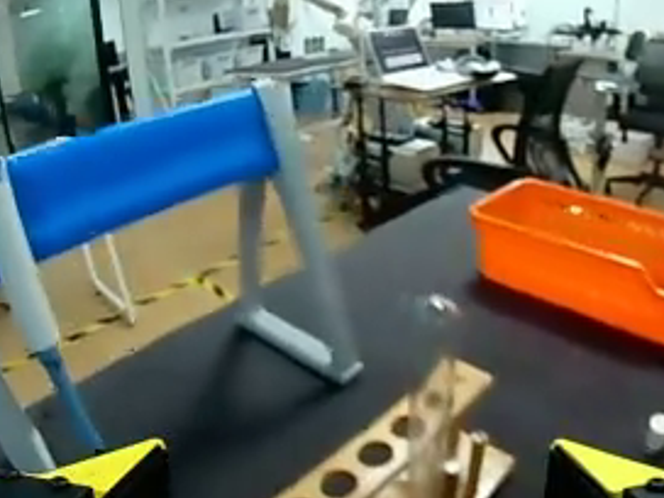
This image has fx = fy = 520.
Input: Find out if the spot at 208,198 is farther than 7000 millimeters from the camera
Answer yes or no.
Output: no
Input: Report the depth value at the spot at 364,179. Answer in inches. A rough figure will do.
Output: roughly 103 inches
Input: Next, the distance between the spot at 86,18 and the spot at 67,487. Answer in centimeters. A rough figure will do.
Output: roughly 624 centimeters
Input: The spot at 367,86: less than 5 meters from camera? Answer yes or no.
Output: yes
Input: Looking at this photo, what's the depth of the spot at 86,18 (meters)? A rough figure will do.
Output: roughly 5.00 meters
